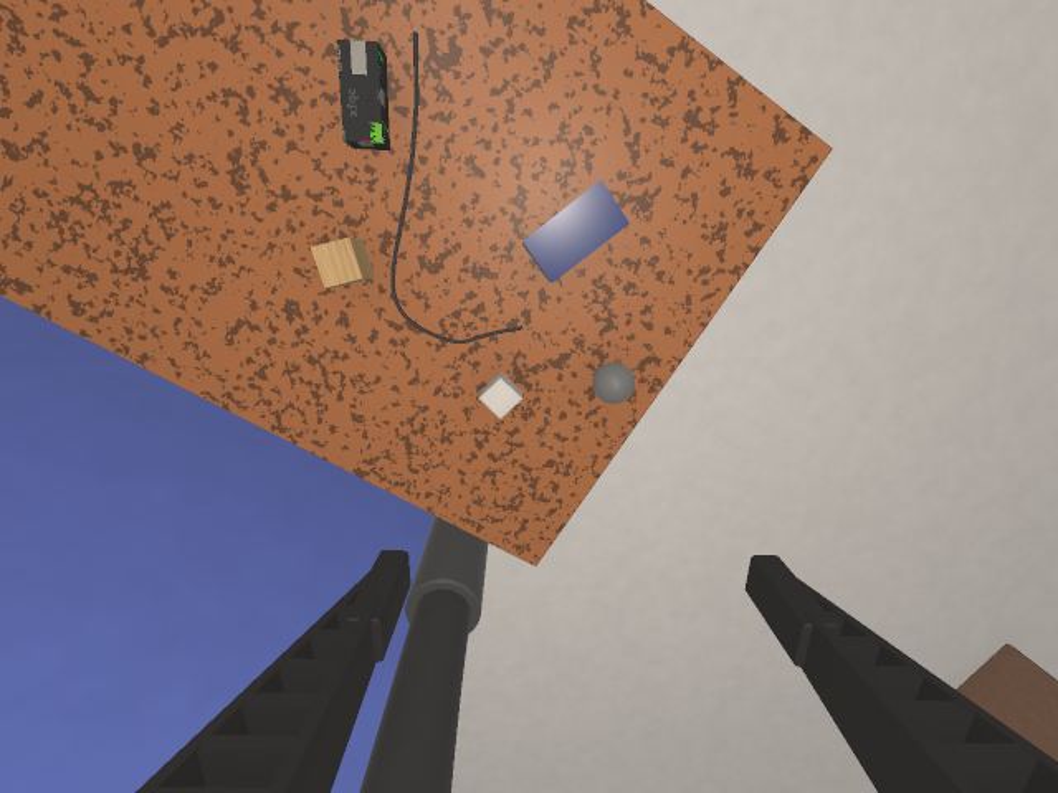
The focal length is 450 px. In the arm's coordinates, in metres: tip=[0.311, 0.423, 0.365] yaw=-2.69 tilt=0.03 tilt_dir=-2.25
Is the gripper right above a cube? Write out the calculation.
Cube: pixel (501, 395)
Where the gripper would land: (535, 359)
Gap right in the picture ~ -0.035 m
Gap up in the picture ~ -0.031 m
Picture right, in the arm's axes = (cos(yaw), sin(yaw)) = (cos(-2.69), sin(-2.69)) = (-0.900, -0.436)
Picture up, in the arm's axes = (-sin(yaw), cos(yaw)) = (0.436, -0.900)
Move = gap right * picture right + gap up * picture up = -0.035 * (-0.900, -0.436) + (-0.031) * (0.436, -0.900) = (0.018, 0.043) m
Goal = tip + move = (0.311, 0.423) + (0.018, 0.043) = (0.329, 0.466) m
Length of the move = sqrt(0.018**2 + 0.043**2) = 0.047 m
Lined up (within 0.02 m)? 0.047 >= 0.02, so no
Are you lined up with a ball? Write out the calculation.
Ball: pixel (614, 384)
Where the gripper would land: (535, 359)
Gap right in the picture ~ 0.075 m
Gap up in the picture ~ -0.015 m
Picture right, in the arm's axes = (cos(yaw), sin(yaw)) = (cos(-2.69), sin(-2.69)) = (-0.900, -0.436)
Picture up, in the arm's axes = (-sin(yaw), cos(yaw)) = (0.436, -0.900)
Move = gap right * picture right + gap up * picture up = 0.075 * (-0.900, -0.436) + (-0.015) * (0.436, -0.900) = (-0.074, -0.019) m
Goal = tip + move = (0.311, 0.423) + (-0.074, -0.019) = (0.237, 0.404) m
Length of the move = sqrt((-0.074)**2 + (-0.019)**2) = 0.076 m
Lined up (within 0.02 m)? 0.076 >= 0.02, so no
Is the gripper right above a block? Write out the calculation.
Block: pixel (576, 232)
Where the gripper would land: (535, 359)
Gap right in the picture ~ 0.030 m
Gap up in the picture ~ 0.122 m
Picture right, in the arm's axes = (cos(yaw), sin(yaw)) = (cos(-2.69), sin(-2.69)) = (-0.900, -0.436)
Picture up, in the arm's axes = (-sin(yaw), cos(yaw)) = (0.436, -0.900)
Move = gap right * picture right + gap up * picture up = 0.030 * (-0.900, -0.436) + 0.122 * (0.436, -0.900) = (0.026, -0.123) m
Goal = tip + move = (0.311, 0.423) + (0.026, -0.123) = (0.337, 0.300) m
Length of the move = sqrt(0.026**2 + (-0.123)**2) = 0.126 m
Lined up (within 0.02 m)? 0.126 >= 0.02, so no
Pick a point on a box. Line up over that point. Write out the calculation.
Box: pixel (364, 94)
Where the gripper would land: (535, 359)
Gap right in the picture ~ -0.149 m
Gap up in the picture ~ 0.230 m
Picture right, in the arm's axes = (cos(yaw), sin(yaw)) = (cos(-2.69), sin(-2.69)) = (-0.900, -0.436)
Picture up, in the arm's axes = (-sin(yaw), cos(yaw)) = (0.436, -0.900)
Move = gap right * picture right + gap up * picture up = -0.149 * (-0.900, -0.436) + 0.230 * (0.436, -0.900) = (0.234, -0.142) m
Goal = tip + move = (0.311, 0.423) + (0.234, -0.142) = (0.545, 0.281) m
Length of the move = sqrt(0.234**2 + (-0.142)**2) = 0.274 m
Lined up already (within 0.02 m)? 0.274 >= 0.02, so no
